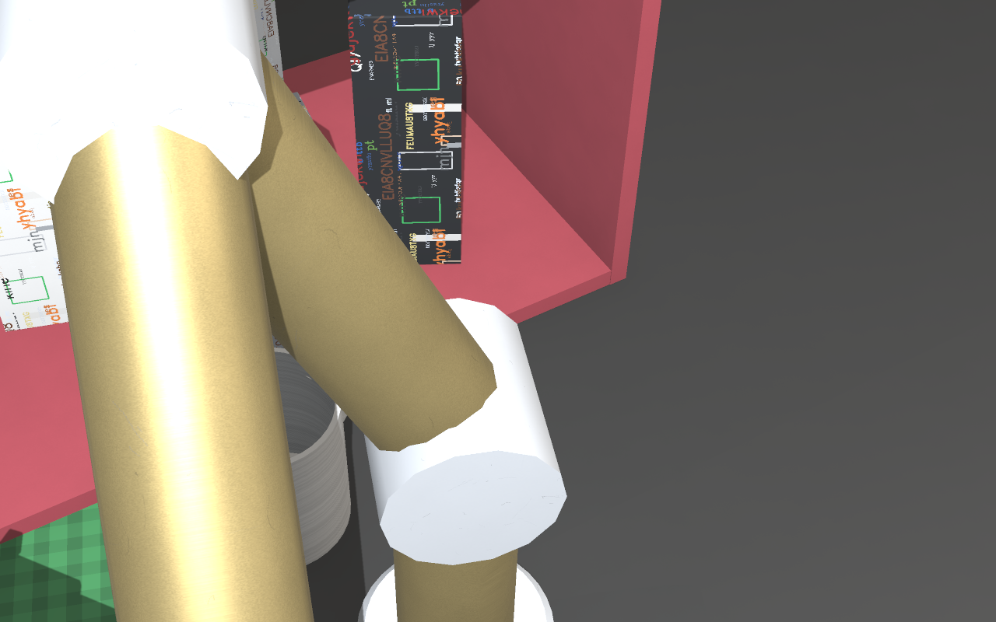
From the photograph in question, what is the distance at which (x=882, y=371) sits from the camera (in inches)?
33.56

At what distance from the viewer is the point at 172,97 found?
1.227 ft

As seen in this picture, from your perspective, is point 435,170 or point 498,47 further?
point 498,47

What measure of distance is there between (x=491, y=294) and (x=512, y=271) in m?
0.03

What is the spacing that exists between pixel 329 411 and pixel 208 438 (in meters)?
0.35

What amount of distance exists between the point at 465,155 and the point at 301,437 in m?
0.27

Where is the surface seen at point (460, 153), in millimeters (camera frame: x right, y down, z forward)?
(-23, -95, 821)

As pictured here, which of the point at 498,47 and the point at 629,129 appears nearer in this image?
the point at 629,129

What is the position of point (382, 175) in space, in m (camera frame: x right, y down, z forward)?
(-0.070, -0.082, 0.830)

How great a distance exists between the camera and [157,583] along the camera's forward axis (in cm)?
39.1

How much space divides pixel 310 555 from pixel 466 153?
1.117 feet

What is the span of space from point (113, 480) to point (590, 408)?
0.46m

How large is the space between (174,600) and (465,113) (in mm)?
652

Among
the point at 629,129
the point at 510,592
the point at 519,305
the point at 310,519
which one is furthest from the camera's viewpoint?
the point at 519,305

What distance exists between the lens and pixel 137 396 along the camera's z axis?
385 mm

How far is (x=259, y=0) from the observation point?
0.91m

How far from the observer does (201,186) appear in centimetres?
38.7

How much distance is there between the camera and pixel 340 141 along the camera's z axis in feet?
3.19

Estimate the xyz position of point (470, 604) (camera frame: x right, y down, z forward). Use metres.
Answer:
(-0.012, 0.133, 0.619)

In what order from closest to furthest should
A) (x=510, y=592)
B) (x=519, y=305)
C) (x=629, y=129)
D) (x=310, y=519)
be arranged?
(x=510, y=592)
(x=310, y=519)
(x=629, y=129)
(x=519, y=305)

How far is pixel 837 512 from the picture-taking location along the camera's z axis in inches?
30.62

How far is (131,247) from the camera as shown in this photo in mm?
380
